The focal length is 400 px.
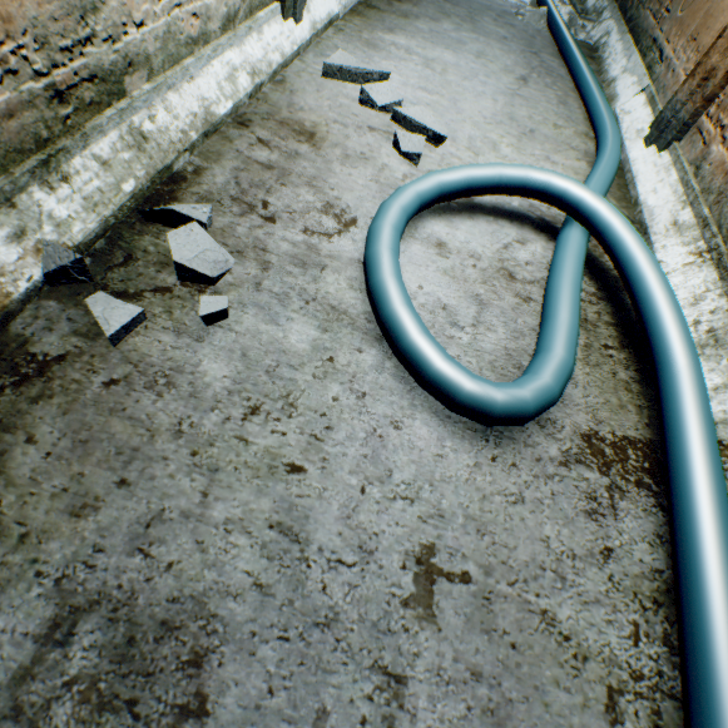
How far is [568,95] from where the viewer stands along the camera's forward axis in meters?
2.14

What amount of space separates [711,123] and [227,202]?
1725 millimetres

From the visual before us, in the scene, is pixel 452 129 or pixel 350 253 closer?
pixel 350 253

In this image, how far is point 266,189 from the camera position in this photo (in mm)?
1185

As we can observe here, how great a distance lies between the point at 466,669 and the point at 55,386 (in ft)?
2.83

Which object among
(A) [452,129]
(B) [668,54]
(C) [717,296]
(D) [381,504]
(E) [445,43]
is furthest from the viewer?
(E) [445,43]

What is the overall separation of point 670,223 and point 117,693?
6.17ft

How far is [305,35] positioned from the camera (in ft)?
5.73

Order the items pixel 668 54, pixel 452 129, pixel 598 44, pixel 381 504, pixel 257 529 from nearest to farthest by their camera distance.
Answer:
pixel 257 529
pixel 381 504
pixel 452 129
pixel 668 54
pixel 598 44

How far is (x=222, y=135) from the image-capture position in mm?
1290

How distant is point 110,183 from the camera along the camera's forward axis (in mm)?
961

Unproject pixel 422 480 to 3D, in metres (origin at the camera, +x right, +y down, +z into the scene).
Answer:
(0.12, 0.23, 0.79)

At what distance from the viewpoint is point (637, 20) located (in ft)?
7.91

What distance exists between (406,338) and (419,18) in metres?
2.50

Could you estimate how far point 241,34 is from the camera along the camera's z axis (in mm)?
1371

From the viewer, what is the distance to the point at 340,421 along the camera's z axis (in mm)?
825

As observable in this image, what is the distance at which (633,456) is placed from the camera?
929 mm

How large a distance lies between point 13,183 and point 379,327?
0.79 metres

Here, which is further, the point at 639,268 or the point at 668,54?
the point at 668,54

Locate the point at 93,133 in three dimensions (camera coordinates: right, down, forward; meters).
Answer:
(-0.63, -0.54, 0.92)

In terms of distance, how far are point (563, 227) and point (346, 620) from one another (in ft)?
4.19

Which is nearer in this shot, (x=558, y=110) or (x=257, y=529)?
(x=257, y=529)

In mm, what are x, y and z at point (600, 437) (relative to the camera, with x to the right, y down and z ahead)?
(550, 171, 939)
